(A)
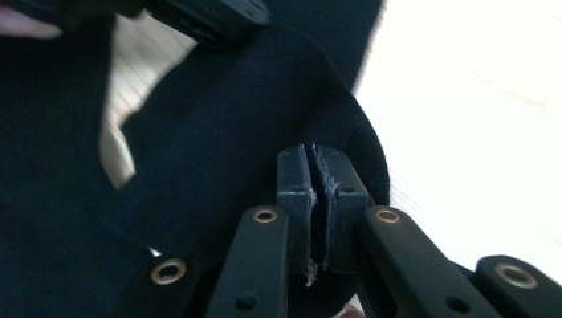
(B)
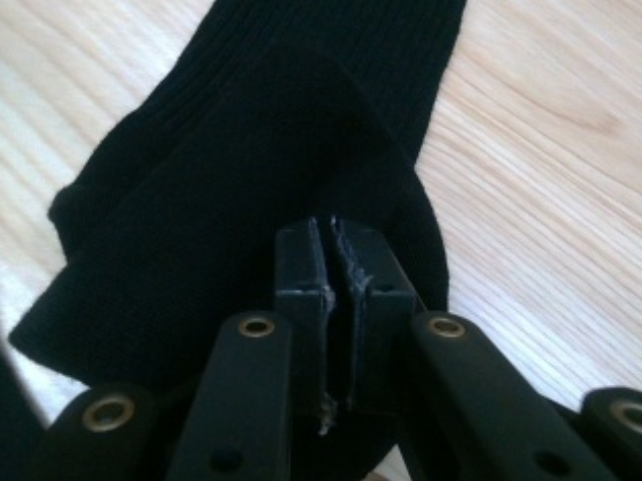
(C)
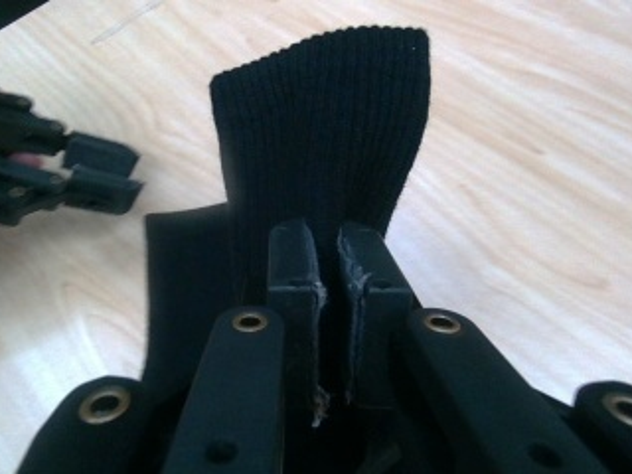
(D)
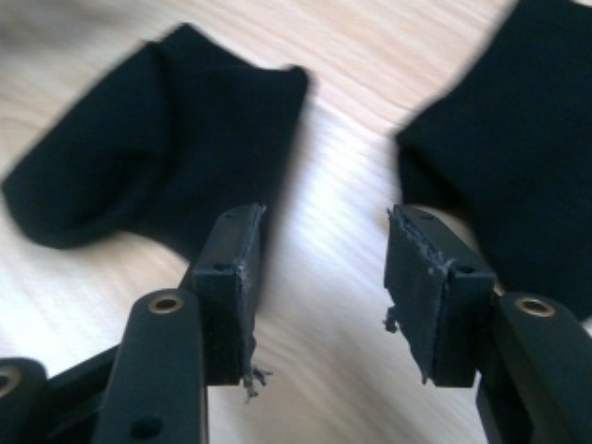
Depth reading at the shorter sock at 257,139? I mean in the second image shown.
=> 10.3 centimeters.
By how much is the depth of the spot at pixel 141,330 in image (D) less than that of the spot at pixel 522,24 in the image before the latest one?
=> 29.5 centimeters.
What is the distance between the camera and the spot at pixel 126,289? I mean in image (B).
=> 8.4 centimeters.
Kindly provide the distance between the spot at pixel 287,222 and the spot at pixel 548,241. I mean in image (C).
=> 22.3 centimeters.
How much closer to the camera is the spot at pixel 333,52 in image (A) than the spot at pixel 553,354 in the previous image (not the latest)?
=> 12.3 centimeters.
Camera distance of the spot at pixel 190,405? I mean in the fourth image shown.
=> 5.0 centimeters.
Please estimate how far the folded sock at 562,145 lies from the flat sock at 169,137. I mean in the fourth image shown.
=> 15.4 centimeters.
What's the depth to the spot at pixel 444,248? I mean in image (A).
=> 10.7 centimeters.
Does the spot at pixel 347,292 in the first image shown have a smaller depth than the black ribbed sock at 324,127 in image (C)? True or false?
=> True.
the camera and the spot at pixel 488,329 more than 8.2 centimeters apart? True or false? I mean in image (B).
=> True.
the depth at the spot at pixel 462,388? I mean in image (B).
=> 6.0 centimeters.
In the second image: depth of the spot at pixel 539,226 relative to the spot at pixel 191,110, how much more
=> 2.5 centimeters.
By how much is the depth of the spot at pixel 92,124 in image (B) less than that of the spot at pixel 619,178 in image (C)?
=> 18.1 centimeters.
